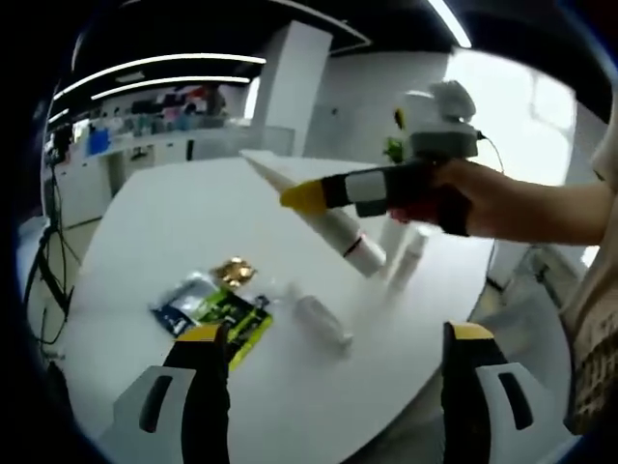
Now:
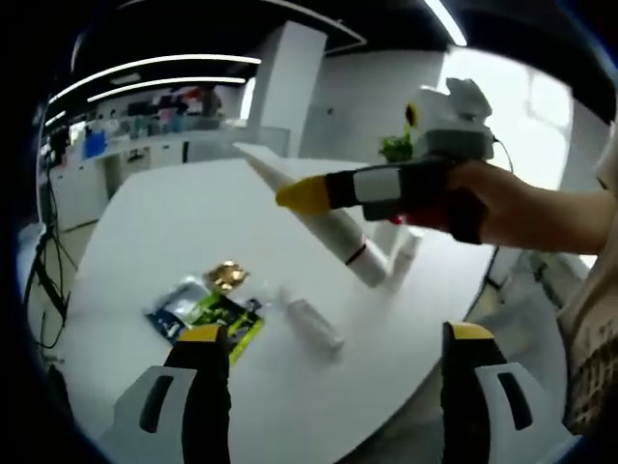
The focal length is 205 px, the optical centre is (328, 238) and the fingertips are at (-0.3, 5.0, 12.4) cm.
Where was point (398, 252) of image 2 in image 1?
[405, 251]
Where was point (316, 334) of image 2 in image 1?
[324, 330]
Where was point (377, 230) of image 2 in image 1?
[384, 229]
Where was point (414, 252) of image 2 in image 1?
[421, 251]
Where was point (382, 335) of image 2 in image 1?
[387, 334]
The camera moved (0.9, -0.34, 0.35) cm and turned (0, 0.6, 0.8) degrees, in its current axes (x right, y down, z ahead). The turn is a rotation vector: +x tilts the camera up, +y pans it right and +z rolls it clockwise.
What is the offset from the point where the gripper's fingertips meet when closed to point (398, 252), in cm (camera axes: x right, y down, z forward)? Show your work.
In image 1: (405, 251)
Lens distortion: small
With the camera's turn undone = (405, 251) rotated by (0, -0.6, -0.8) degrees = (403, 250)
Shift in x = 403 - 398 = 5 px, too small to triangulate
Depth by eye ~ 32.3 cm
Right of the camera ~ 11.5 cm
Down from the camera ~ 2.4 cm
From the fingertips = (right, down, depth) - fingertips = (11.5, 2.4, 32.3) - (-0.3, 5.0, 12.4) = (11.8, -2.6, 19.9) cm
Between the fingers? no
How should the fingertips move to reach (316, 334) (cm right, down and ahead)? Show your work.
In image 1: (324, 330)
Lens distortion: small
With the camera's turn undone = (324, 330) rotated by (0, -0.6, -0.8) degrees = (323, 330)
Shift in x = 323 - 316 = 7 px, too small to triangulate
Depth by eye ~ 23.0 cm
Right of the camera ~ -1.5 cm
Down from the camera ~ 11.8 cm
From the fingertips = (right, down, depth) - fingertips = (-1.5, 11.8, 23.0) - (-0.3, 5.0, 12.4) = (-1.2, 6.8, 10.6) cm
Between the fingers? no
